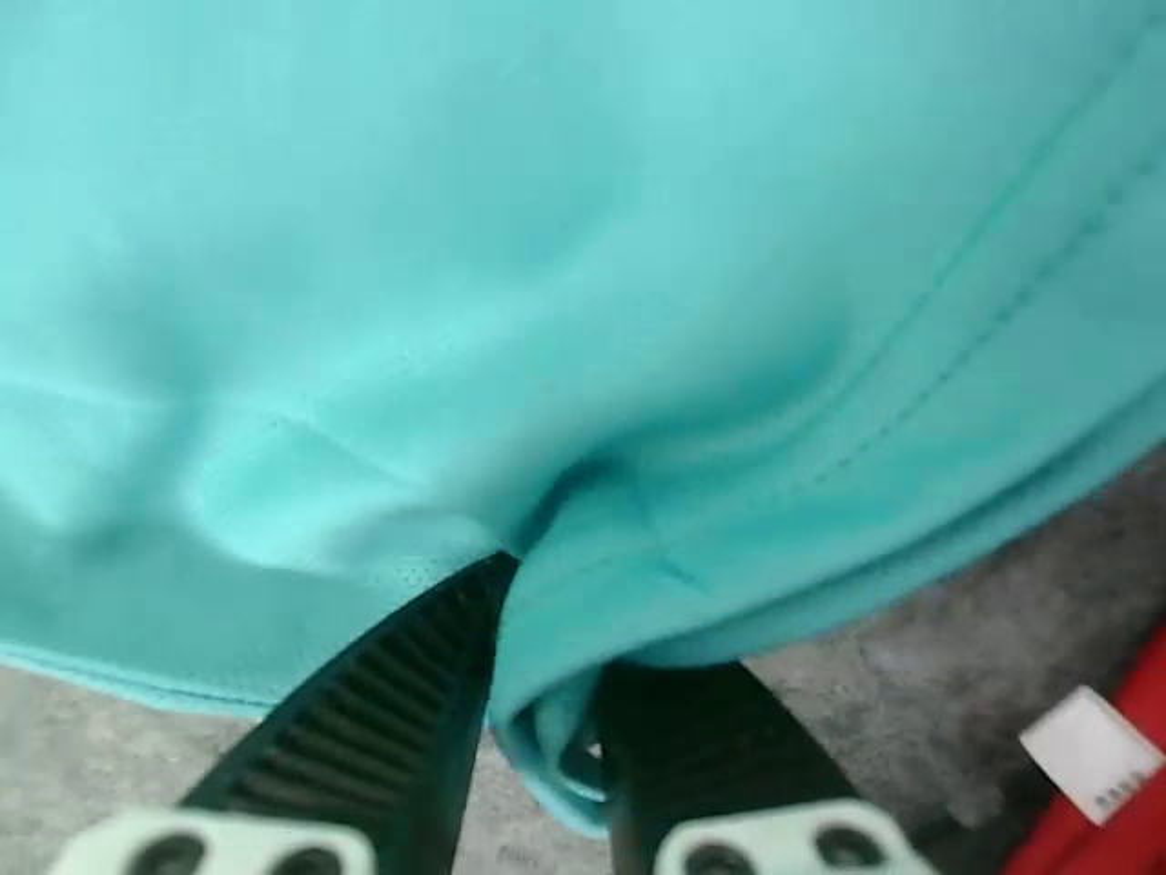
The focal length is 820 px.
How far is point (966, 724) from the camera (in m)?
0.14
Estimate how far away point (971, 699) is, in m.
0.14
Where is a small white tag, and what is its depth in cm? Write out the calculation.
Pixel: (1095, 755)
Endpoints: (1057, 784), (1123, 718)
Span in the image = √((1123 - 1057)² + (784 - 718)²) = 93 px
Actual span ≈ 1.4 cm
Depth = focal length × actual span / span in the image = 820 × 1.4 / 93 = 12.3 cm
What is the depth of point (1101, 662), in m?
0.13
